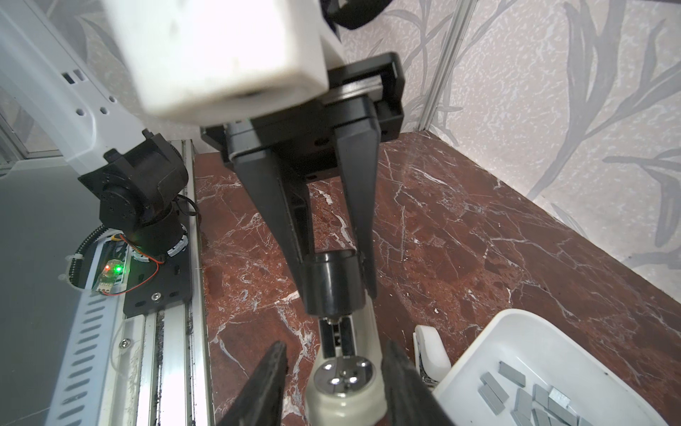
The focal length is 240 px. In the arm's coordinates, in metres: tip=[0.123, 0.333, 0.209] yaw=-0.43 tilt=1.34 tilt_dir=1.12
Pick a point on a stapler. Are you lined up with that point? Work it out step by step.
Stapler: at (344, 383)
Where the gripper would land if lowered vertically: (326, 363)
Error right in the picture ≈ 0.007 m
Error up in the picture ≈ -0.007 m
Picture right, in the arm's axes = (cos(yaw), sin(yaw)) = (cos(-0.43), sin(-0.43)) = (0.909, -0.417)
Picture up, in the arm's axes = (-sin(yaw), cos(yaw)) = (0.417, 0.909)
Move = error right * picture right + error up * picture up = 0.007 * (0.909, -0.417) + (-0.007) * (0.417, 0.909) = (0.003, -0.009) m
New position = tip + move = (0.123, 0.333) + (0.003, -0.009) = (0.126, 0.324) m
Distance to move = sqrt(0.003^2 + (-0.009)^2) = 0.009 m
Lined up (within 0.02 m)? 0.009 < 0.02, so yes
